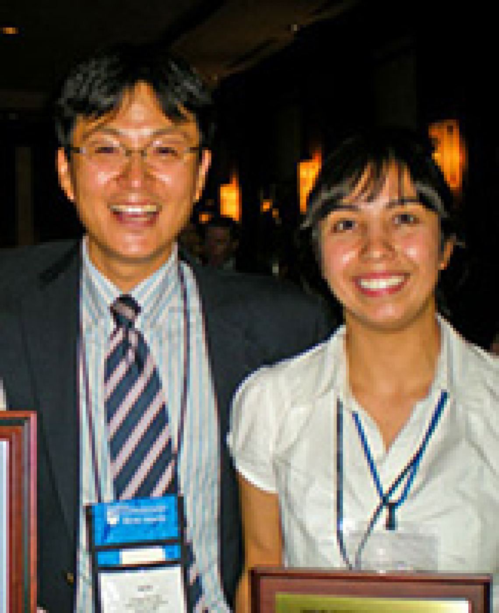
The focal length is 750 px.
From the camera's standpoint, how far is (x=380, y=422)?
137 centimetres

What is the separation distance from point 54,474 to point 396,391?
0.66 metres

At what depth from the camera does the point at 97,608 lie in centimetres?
113

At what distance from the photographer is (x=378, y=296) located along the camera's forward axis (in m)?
1.28

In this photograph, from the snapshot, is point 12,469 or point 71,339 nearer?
point 12,469

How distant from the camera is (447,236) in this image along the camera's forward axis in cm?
134

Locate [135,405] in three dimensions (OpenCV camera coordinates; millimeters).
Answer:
(-216, 187, 1415)

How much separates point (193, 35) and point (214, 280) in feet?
23.1

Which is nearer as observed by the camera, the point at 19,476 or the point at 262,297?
the point at 19,476

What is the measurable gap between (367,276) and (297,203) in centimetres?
662

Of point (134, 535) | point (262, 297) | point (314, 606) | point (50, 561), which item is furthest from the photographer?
point (262, 297)

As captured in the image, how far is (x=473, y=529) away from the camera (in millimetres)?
1241

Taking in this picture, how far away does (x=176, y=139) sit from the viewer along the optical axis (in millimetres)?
1470

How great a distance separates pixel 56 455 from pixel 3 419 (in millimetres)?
412

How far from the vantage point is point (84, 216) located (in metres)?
1.49

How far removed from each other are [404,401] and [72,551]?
0.68 m

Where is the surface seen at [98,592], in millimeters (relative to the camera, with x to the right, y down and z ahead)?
(-230, 435, 1140)

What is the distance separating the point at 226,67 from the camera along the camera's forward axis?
378 inches

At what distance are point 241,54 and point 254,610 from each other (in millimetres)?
8783

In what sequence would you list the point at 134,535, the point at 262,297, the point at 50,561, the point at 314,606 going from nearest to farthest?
the point at 314,606 < the point at 134,535 < the point at 50,561 < the point at 262,297

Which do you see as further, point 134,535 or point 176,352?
point 176,352

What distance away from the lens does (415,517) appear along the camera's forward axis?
1.25 m

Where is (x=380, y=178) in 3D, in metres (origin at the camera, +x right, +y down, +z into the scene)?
(0.23, -0.22, 1.29)
